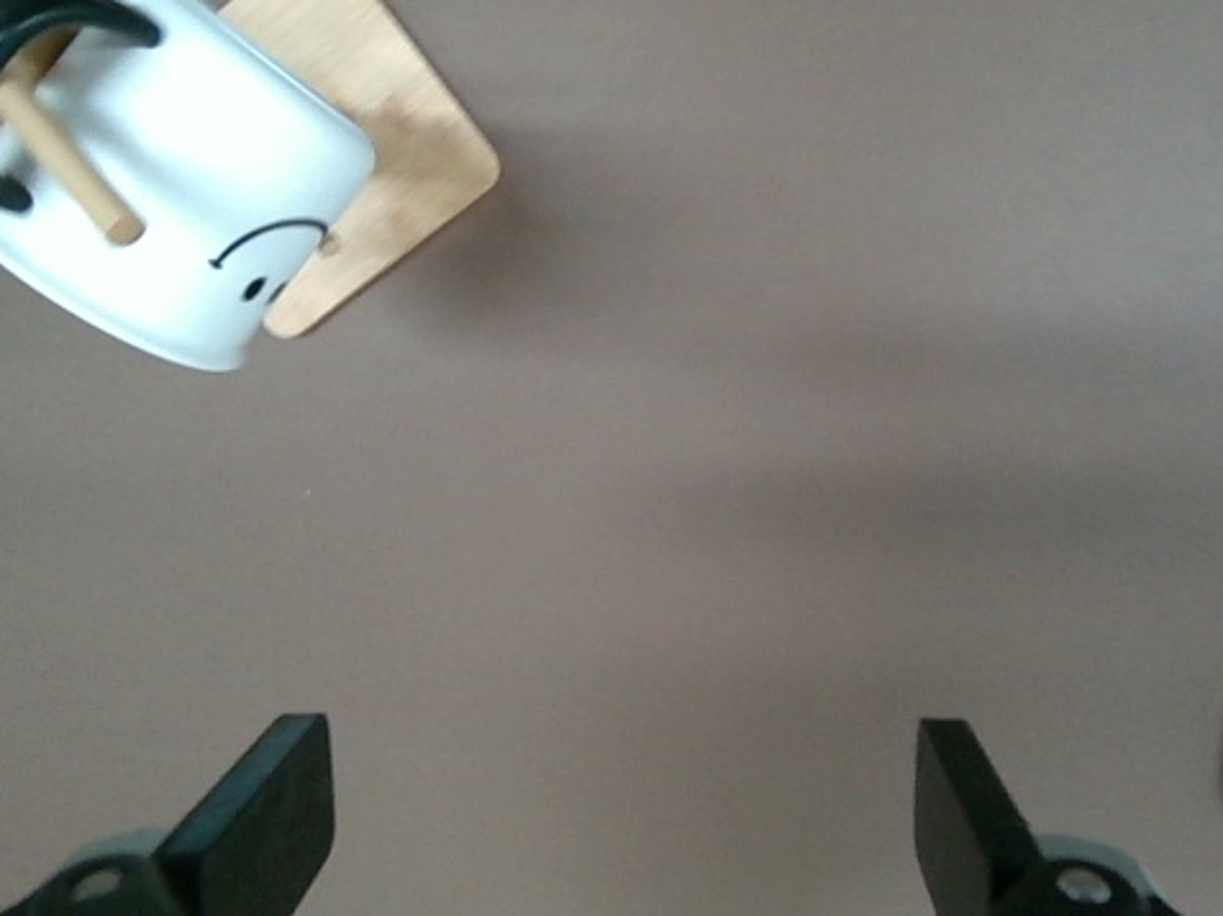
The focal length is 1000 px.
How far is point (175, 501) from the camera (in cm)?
57.7
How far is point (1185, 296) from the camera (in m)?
0.587
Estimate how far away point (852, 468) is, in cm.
59.1
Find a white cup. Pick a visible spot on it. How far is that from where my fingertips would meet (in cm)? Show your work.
Where the fingertips would meet: at (625, 771), depth ≈ 16.4 cm
White cup: at (237, 165), depth ≈ 27.9 cm
Ahead = object depth − fingertip depth = 27.9 − 16.4 = 11.5 cm
Right of the fingertips ≈ -11.7 cm
Down from the fingertips ≈ -12.7 cm
Total distance = √(ahead² + right² + down²) = √(11.5² + (-11.7)² + (-12.7)²) = 20.7 cm
